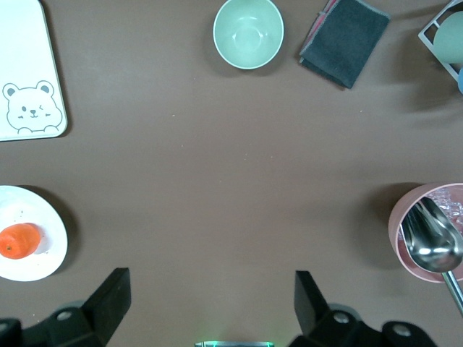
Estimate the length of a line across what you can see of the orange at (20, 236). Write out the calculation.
Actual size ≈ 7.3 cm
Edge pixels: (20, 223), (20, 258)
Size in the image = 258 - 223 = 35 px
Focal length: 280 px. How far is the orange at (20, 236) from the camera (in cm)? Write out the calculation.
Distance = focal length * actual size / size in the image = 280 * 7.3 / 35 = 58.4 cm
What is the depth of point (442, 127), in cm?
55.7
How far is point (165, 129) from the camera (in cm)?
57.4
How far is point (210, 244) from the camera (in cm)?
63.0
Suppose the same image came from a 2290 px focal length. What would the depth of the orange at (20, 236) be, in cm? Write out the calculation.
Distance = focal length * actual size / size in the image = 2290 * 7.3 / 35 = 477.6 cm
